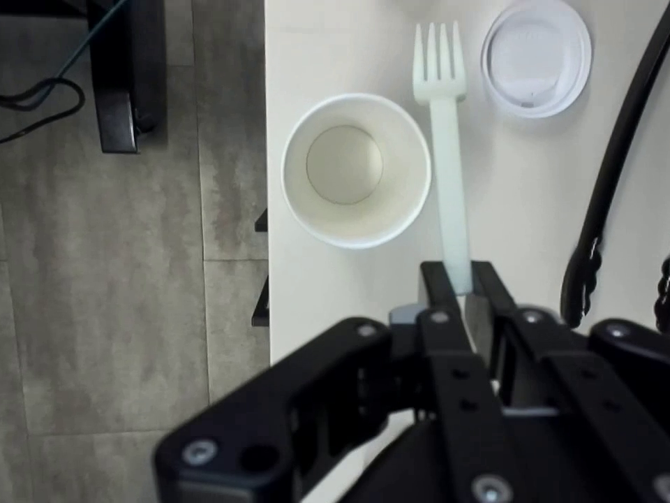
Figure out whether the pale plastic fork at 447,150 or the cup at 393,191 is nearer the camera.
[A] the pale plastic fork
[B] the cup
A
How far off is the surface at 65,98 from whoever took this picture?
[A] 56.7 cm
[B] 121.7 cm
B
What distance separates the surface at 93,367 from the pale plastic fork at 447,150?
[A] 223.9 cm
[B] 53.8 cm
[C] 86.5 cm
[D] 139.2 cm
D
Measure how much further back the surface at 564,140 is relative to the surface at 639,434.
[A] 299.1 cm
[B] 72.2 cm
[C] 146.9 cm
[D] 35.5 cm
D
How much distance separates the camera from the surface at 211,367?
[A] 138.0 cm
[B] 217.2 cm
A
Distance from the surface at 639,434 to the cup at 393,191?
[A] 243.8 cm
[B] 58.0 cm
[C] 28.3 cm
[D] 118.9 cm
C
Is the gap between the camera and the surface at 405,250 smaller than 23 cm?
[A] Yes
[B] No
B
